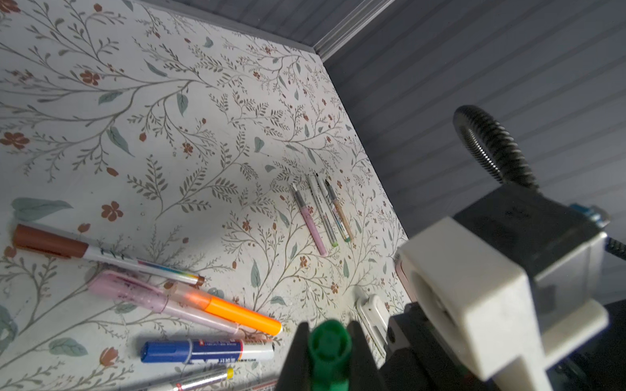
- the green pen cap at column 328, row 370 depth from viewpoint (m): 0.074
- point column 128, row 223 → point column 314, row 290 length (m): 0.253
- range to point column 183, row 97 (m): 0.351
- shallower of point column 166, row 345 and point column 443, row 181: point column 166, row 345
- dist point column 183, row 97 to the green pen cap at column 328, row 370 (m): 0.364
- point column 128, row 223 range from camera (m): 0.259
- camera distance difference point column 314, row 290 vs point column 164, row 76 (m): 0.068
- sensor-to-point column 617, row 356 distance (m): 0.118
